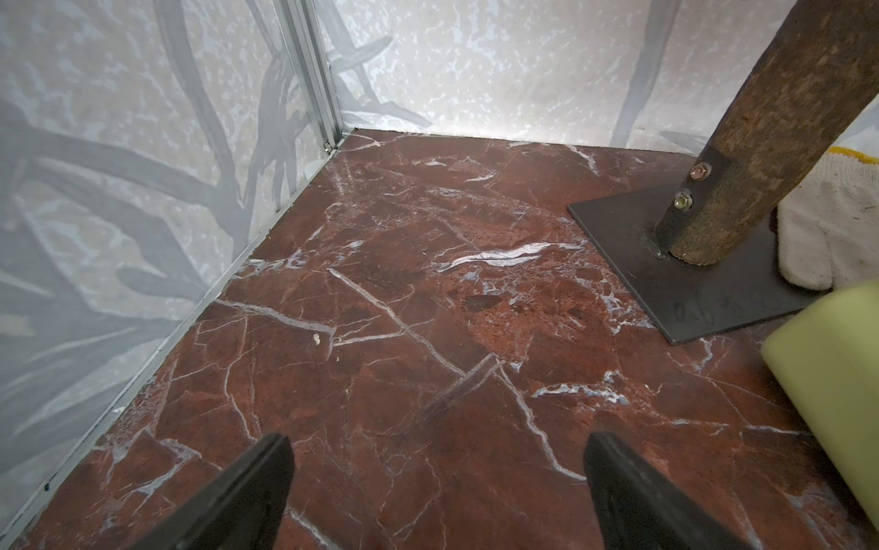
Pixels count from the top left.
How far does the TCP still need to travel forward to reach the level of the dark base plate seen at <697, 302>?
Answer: Roughly 0.124 m
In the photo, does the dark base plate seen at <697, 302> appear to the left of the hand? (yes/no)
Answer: No
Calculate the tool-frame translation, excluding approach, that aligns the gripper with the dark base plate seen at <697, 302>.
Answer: 0.185 m right, then 0.028 m down
